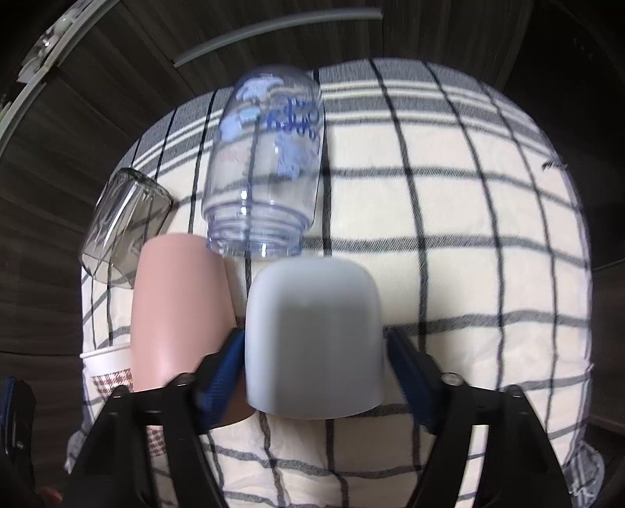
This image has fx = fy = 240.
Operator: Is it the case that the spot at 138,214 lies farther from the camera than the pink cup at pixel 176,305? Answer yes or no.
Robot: yes
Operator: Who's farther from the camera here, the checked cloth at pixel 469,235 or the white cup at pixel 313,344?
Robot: the checked cloth
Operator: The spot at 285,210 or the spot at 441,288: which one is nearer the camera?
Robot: the spot at 285,210
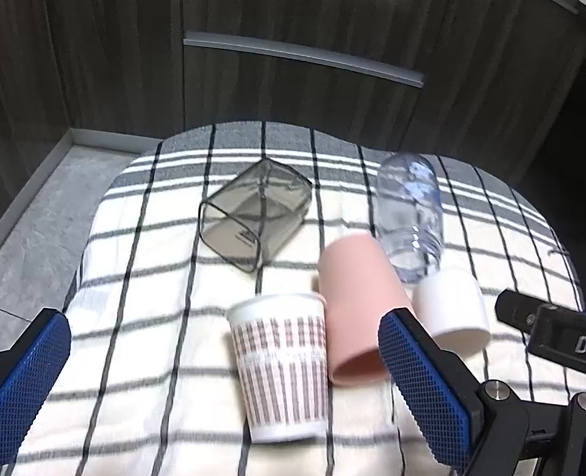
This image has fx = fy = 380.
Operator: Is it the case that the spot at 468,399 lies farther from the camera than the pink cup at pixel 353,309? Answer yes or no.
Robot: no
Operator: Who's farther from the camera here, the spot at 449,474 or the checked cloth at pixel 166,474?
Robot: the spot at 449,474
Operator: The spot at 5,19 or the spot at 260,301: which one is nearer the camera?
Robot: the spot at 260,301
